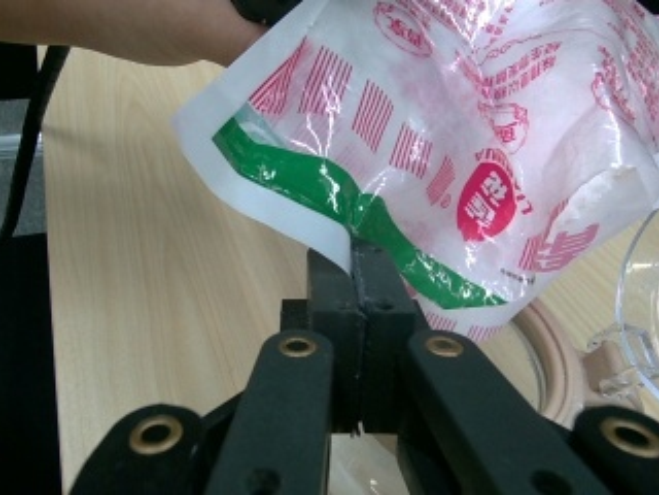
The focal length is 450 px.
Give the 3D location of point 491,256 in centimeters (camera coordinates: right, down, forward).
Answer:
(4.6, 0.3, 13.0)

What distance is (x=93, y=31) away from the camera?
0.608 ft

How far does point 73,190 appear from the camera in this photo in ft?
0.94

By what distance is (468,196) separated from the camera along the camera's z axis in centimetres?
12.8

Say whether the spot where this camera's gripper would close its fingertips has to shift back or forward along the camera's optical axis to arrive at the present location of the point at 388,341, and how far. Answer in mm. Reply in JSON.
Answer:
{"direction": "back", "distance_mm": 31}

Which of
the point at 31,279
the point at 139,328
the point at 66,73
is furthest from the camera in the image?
the point at 66,73

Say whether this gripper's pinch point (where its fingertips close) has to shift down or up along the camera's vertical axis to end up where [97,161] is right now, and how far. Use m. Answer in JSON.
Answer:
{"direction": "up", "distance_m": 0.067}

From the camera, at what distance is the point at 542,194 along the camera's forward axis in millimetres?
140

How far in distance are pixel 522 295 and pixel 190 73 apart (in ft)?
1.22

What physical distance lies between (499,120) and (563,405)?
0.09 metres

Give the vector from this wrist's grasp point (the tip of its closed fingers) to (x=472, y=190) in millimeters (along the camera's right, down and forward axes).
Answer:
(38, -22, 16)

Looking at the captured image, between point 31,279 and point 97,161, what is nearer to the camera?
point 97,161

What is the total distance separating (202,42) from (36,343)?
0.26m

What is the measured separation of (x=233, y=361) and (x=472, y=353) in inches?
7.00

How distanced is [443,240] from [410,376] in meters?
0.06

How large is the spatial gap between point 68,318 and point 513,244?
0.22 meters

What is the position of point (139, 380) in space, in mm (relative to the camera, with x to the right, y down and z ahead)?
(-93, 65, 213)

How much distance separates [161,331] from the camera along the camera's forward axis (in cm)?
23.3

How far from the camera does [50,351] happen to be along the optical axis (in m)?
0.31

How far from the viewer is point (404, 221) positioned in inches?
4.63

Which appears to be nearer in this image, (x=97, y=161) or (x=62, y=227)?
(x=62, y=227)

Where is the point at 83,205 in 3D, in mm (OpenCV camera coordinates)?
(-159, -27, 280)

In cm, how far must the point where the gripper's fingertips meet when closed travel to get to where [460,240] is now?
3.6

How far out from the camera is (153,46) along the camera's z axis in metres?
0.18

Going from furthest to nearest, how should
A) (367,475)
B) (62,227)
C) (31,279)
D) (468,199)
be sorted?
(31,279) → (62,227) → (367,475) → (468,199)

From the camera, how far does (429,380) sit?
66mm

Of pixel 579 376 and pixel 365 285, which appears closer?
pixel 365 285
